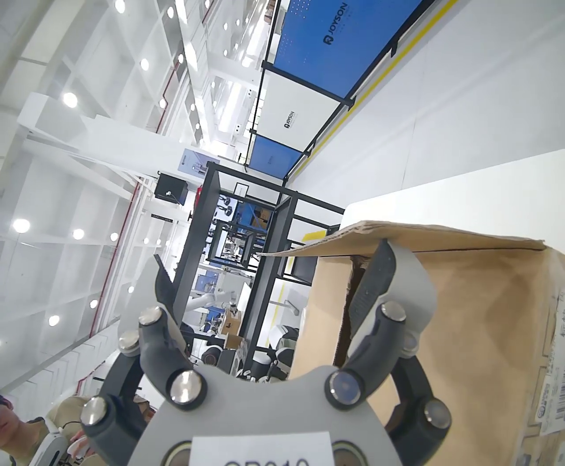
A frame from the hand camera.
nearer to lens (the point at (329, 111) / the point at (444, 100)): point at (444, 100)
the point at (131, 159) depth (centimeters): 296
depth to the point at (50, 203) (centimeters): 304
the point at (514, 209) depth (from camera) (centimeters): 25
the point at (48, 248) distance to camera (centimeters): 314
dist the point at (50, 203) to the point at (131, 159) (centimeters): 150
depth to the point at (326, 103) (centimeters): 269
